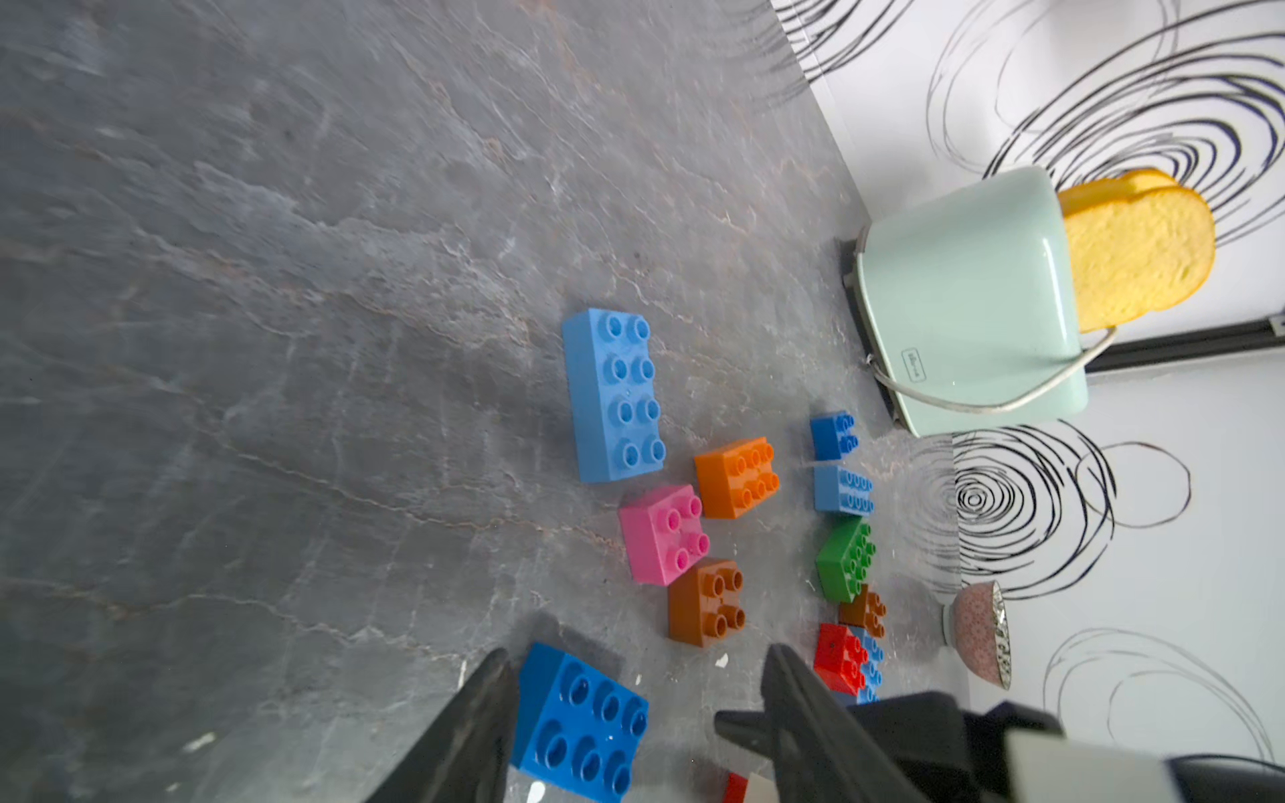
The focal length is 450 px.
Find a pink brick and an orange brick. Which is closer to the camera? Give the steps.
Pink brick: pixel (666, 542), depth ≈ 18.9 cm
Orange brick: pixel (738, 480), depth ≈ 23.6 cm
Depths: 18.9 < 23.6
Closer: pink brick
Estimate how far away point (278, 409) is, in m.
0.116
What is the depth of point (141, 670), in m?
0.094
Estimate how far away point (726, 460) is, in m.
0.231
